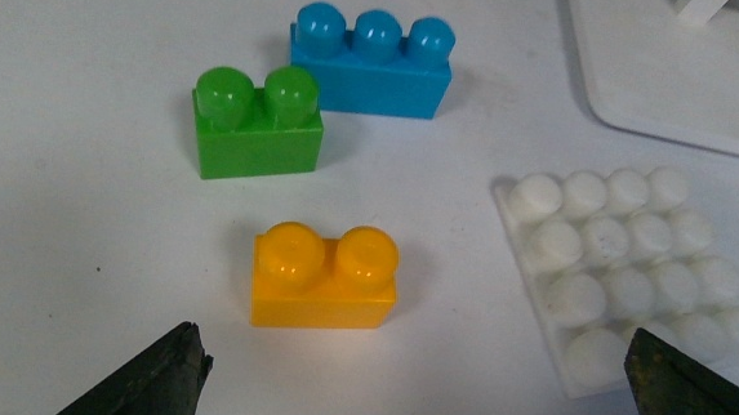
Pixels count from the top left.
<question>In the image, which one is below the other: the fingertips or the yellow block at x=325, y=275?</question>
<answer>the fingertips</answer>
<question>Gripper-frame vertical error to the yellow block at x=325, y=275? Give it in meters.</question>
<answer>down: 0.051 m</answer>
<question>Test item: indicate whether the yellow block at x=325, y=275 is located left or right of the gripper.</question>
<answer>left</answer>
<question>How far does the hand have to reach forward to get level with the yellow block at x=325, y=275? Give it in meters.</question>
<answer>~0.109 m</answer>
